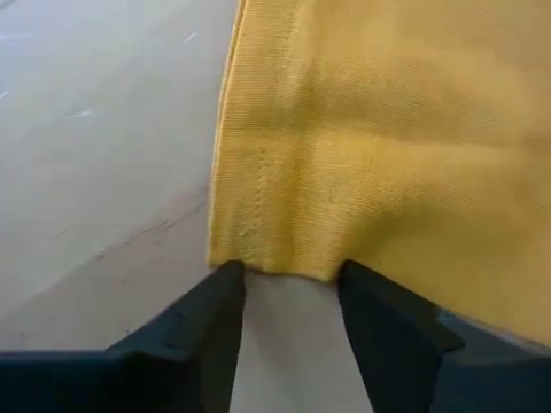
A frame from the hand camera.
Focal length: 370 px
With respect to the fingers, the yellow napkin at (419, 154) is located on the right.
